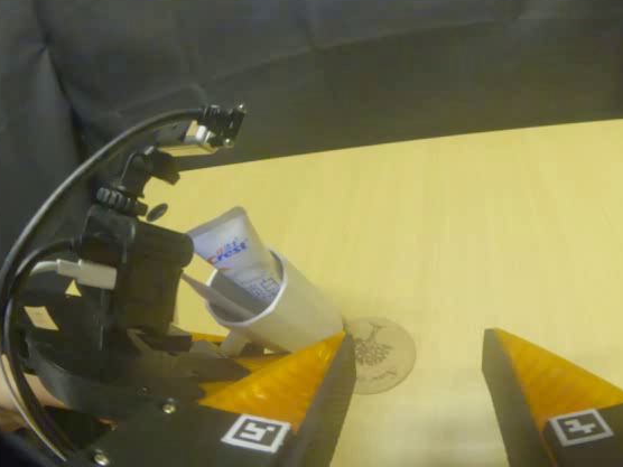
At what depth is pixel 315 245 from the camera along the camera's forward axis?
47.4 centimetres

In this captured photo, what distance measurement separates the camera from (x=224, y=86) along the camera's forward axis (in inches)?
28.52

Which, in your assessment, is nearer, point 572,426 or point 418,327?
point 572,426

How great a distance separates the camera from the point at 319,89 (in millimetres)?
652

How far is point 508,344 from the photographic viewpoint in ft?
0.40

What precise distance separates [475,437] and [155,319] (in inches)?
9.97

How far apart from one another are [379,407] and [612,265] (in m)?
0.28

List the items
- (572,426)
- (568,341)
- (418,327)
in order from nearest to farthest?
1. (572,426)
2. (568,341)
3. (418,327)

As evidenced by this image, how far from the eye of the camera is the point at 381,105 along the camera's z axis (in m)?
0.63

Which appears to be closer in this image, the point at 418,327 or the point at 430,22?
the point at 418,327

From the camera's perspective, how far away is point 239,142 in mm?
830

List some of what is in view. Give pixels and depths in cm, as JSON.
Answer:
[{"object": "desktop", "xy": [503, 216], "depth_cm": 38.9}, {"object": "coaster", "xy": [380, 351], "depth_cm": 32.4}, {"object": "cup", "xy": [290, 311], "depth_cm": 28.4}, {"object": "toothpaste tube", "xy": [236, 250], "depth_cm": 25.1}]

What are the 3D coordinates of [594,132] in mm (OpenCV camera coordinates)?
(452, -177, 429)

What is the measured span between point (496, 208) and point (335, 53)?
43.2 cm

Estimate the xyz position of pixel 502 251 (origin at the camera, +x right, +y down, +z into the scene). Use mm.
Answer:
(205, 28, 354)

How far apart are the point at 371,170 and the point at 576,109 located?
0.40m

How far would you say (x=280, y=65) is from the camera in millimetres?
642

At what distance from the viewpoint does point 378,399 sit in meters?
0.29
